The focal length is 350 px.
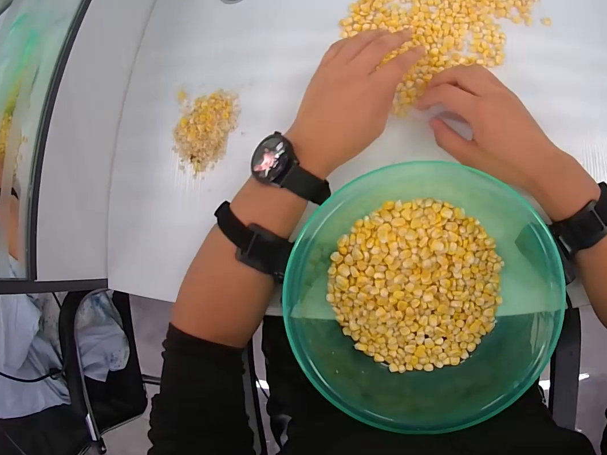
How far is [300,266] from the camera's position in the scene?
290mm

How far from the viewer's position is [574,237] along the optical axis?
0.837 feet

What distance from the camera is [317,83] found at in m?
0.306

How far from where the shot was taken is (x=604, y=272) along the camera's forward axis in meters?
0.230

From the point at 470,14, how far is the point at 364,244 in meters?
0.298

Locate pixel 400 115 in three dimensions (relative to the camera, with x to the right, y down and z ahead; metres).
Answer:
(0.099, -0.117, 0.343)

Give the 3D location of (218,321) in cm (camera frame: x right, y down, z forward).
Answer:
(-8.2, 8.6, 31.2)

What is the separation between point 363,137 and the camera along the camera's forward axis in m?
0.306

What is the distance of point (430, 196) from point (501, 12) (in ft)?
0.842

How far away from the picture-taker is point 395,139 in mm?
345

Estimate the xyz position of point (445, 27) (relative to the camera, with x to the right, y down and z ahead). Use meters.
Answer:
(0.151, -0.228, 0.328)

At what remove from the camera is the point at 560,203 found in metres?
0.250

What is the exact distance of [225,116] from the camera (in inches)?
15.44

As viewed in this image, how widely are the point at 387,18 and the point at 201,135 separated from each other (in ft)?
0.844

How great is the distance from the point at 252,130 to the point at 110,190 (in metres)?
0.233

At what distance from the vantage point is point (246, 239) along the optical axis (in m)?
0.311

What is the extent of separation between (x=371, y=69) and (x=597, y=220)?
0.824ft

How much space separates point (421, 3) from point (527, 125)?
0.208m
